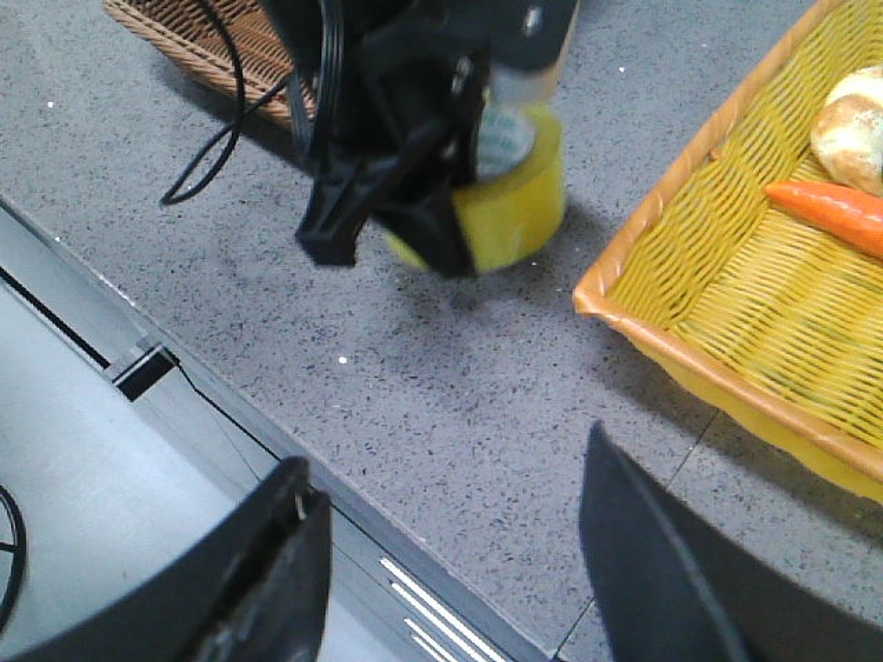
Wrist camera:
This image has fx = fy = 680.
Distance from the fingertips to the carrot: 14 inches.
In this image, the tape sits on the gripper's right.
Laterally, the yellow basket at (759,311) lies away from the gripper tips by 7 inches right.
The forward distance from the fingertips along the approach axis to the yellow basket at (759,311) is 10 inches.
